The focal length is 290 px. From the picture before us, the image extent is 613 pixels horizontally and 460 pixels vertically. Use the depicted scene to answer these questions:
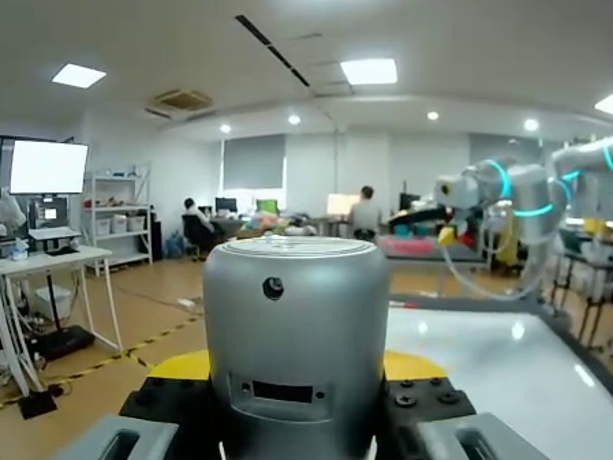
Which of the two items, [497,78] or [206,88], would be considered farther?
[206,88]

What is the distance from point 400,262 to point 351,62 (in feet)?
7.76

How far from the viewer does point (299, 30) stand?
219.9 centimetres

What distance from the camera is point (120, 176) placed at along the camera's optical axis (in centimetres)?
386.5

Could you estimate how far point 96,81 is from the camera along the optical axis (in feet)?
8.32

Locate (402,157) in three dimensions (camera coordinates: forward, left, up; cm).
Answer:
(456.7, -160.3, 121.1)

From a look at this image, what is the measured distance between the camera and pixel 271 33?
7.319 ft

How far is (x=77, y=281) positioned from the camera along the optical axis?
1701mm

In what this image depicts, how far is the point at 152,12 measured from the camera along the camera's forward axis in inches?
63.39

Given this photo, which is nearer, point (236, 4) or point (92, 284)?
point (236, 4)

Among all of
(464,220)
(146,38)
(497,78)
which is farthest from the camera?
(497,78)

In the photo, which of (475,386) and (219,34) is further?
(219,34)

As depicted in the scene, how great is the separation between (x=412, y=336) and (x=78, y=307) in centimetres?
305.2

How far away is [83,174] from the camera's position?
1.60 metres

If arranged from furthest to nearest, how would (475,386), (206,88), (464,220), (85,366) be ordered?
1. (206,88)
2. (85,366)
3. (464,220)
4. (475,386)

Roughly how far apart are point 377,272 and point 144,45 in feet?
10.40

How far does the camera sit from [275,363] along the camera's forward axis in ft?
0.21

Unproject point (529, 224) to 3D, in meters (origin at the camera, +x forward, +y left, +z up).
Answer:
(0.510, -0.499, 0.012)

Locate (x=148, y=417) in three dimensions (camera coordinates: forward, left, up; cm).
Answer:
(5.5, 4.1, -4.9)

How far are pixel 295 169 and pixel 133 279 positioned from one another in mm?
3256

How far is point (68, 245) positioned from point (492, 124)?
5.68m

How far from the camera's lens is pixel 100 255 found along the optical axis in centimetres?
143.9

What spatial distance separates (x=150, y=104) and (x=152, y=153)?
1.13m
